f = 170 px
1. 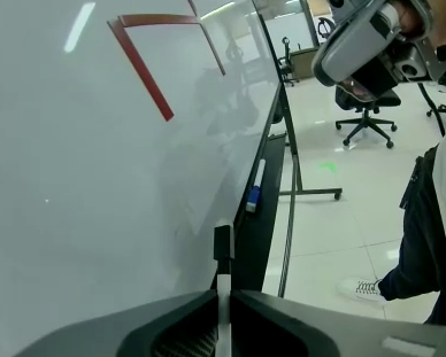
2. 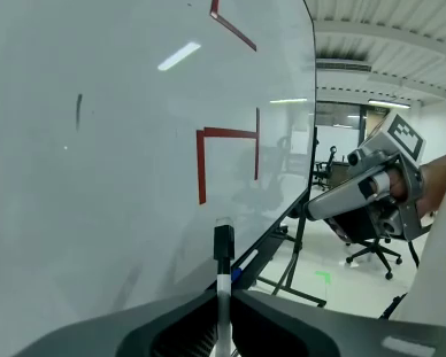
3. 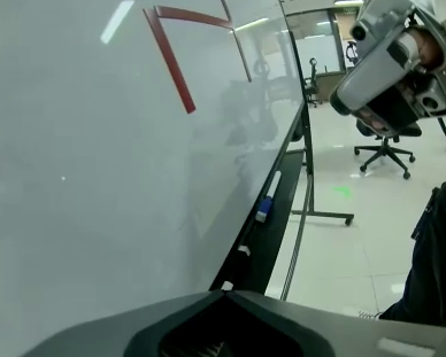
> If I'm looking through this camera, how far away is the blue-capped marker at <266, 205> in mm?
222 millimetres
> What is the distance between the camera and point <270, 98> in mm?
304 millimetres
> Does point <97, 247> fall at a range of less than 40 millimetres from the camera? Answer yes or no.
no
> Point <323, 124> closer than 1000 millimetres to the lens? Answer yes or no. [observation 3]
no
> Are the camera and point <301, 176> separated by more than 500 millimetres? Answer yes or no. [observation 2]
yes
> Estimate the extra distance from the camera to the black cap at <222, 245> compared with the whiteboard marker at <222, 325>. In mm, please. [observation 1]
33 millimetres
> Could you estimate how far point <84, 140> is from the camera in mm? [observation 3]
68 millimetres
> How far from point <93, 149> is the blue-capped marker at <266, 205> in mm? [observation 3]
197 millimetres
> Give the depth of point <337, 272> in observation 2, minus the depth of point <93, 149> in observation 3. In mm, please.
1237 millimetres
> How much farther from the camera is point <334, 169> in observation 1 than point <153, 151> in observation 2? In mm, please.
1259 millimetres
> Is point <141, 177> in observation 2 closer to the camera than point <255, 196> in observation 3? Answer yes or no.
yes
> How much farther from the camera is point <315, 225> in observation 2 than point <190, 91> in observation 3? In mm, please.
2161 millimetres
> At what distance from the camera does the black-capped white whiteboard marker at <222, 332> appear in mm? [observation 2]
84 millimetres
